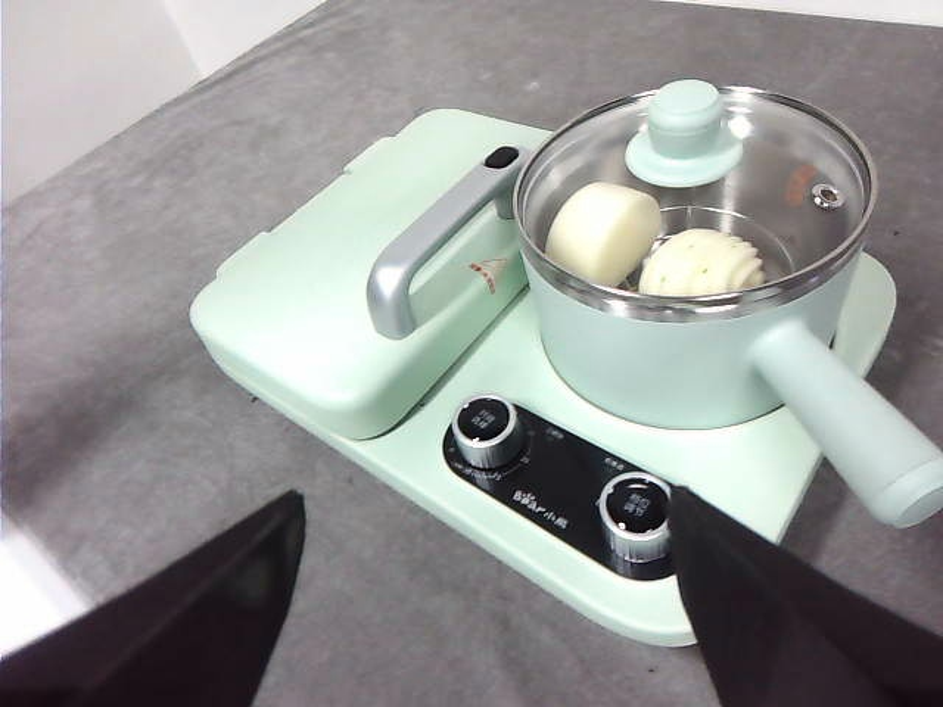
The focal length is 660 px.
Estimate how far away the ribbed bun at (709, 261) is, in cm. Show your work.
Real size ≈ 5.3 cm
Edge pixels: (645, 264), (762, 259)
Size in pixels = √((762 - 645)² + (264 - 259)²) = 117 px
Distance = focal length · real size / size in pixels = 660 · 5.3 / 117 = 29.9 cm
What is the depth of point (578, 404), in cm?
34.9
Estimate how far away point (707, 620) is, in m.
0.103
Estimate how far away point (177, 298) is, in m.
0.562
